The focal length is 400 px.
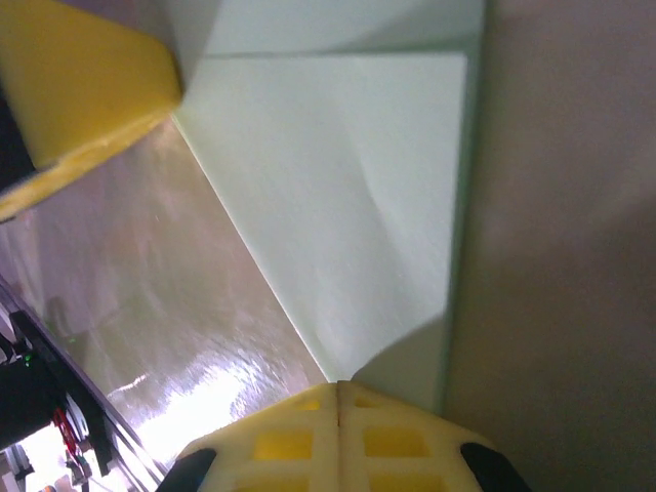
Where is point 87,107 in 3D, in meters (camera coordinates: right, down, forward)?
(-0.051, -0.030, 0.083)

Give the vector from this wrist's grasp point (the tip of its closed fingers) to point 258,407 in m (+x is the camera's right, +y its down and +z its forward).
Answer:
(-0.024, 0.014, 0.031)

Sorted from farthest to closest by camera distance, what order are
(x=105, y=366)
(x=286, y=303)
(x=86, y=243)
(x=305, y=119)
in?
(x=105, y=366) → (x=86, y=243) → (x=286, y=303) → (x=305, y=119)

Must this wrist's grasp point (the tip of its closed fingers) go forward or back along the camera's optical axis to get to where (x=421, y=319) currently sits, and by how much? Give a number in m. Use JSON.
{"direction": "back", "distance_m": 0.020}

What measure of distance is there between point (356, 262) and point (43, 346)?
376 millimetres

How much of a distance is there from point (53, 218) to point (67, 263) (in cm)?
2.7

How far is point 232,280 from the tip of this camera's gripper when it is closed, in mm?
45

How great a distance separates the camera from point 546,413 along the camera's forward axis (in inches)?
2.46

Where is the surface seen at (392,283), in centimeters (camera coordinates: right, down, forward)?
(1.2, 0.7, 7.6)

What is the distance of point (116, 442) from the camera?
0.274 m

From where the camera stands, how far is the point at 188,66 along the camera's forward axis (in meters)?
0.099

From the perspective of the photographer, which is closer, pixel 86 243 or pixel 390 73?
pixel 390 73

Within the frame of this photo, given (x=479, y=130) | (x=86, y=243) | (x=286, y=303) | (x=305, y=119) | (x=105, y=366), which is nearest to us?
(x=479, y=130)

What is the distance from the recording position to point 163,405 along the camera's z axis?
18.4cm

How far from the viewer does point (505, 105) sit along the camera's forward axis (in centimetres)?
5.4

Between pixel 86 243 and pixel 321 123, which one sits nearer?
pixel 321 123

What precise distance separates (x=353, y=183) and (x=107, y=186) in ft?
0.404

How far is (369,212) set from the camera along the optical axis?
0.075m

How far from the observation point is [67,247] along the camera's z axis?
0.723 ft

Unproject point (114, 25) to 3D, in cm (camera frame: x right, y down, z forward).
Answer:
(-4.8, -4.9, 8.7)

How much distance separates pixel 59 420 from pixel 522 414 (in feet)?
1.259

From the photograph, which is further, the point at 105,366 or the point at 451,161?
the point at 105,366

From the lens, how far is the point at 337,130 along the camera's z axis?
7.4 cm

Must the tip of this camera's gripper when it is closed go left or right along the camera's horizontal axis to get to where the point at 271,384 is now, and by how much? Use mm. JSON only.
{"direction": "left", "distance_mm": 19}

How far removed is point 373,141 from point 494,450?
5.4cm

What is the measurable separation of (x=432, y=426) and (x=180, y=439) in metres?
0.152

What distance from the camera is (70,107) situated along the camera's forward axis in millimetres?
81
